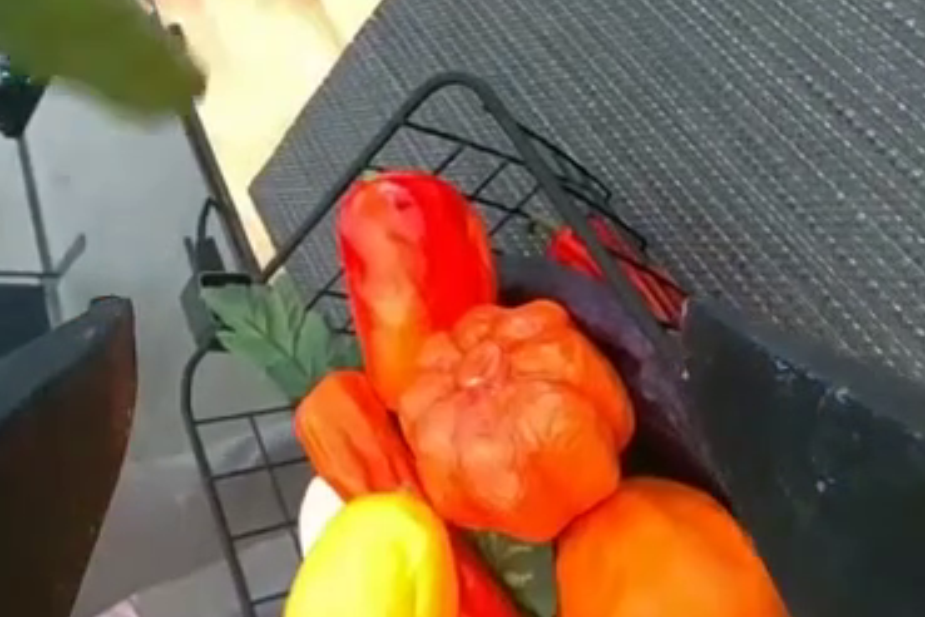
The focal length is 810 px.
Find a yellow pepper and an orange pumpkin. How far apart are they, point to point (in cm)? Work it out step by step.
Yellow pepper: pixel (377, 578), depth ≈ 25.2 cm
Orange pumpkin: pixel (515, 402), depth ≈ 25.7 cm
Gap across the image ≈ 6.9 cm
Depth gap = 25.7 - 25.2 = 0.5 cm
Distance = sqrt(gap across the image^2 + depth gap^2) = sqrt(6.9^2 + 0.5^2) = 6.9 cm
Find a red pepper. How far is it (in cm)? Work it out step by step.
Position in the image: (414, 244)
Opposite edges: (348, 299), (493, 267)
Size in pixels = sqrt((493 - 348)^2 + (299 - 267)^2) = 148 px
Physical size ≈ 5.6 cm
Distance = focal length * physical size / size in pixels = 810 * 5.6 / 148 = 30.6 cm
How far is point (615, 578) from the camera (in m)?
0.247
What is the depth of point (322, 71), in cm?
54.1
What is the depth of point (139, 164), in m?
2.405
